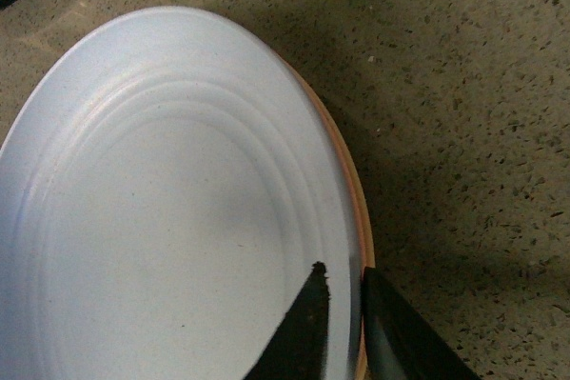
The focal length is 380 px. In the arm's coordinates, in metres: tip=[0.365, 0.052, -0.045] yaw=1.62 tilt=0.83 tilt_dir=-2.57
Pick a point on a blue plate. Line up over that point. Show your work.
Blue plate: pixel (163, 237)
Where the gripper would land: (334, 279)
Gap right in the picture ≈ -0.091 m
Gap up in the picture ≈ 0.014 m
Picture right, in the arm's axes = (cos(yaw), sin(yaw)) = (cos(1.62), sin(1.62)) = (-0.049, 0.999)
Picture up, in the arm's axes = (-sin(yaw), cos(yaw)) = (-0.999, -0.049)
Move = gap right × picture right + gap up × picture up = -0.091 × (-0.049, 0.999) + 0.014 × (-0.999, -0.049) = (-0.010, -0.092) m
New position = tip + move = (0.365, 0.052) + (-0.010, -0.092) = (0.355, -0.040) m
Length of the move = √((-0.010)² + (-0.092)²) = 0.093 m
Lined up to begin with (within 0.02 m)? 0.093 ≥ 0.02, so no
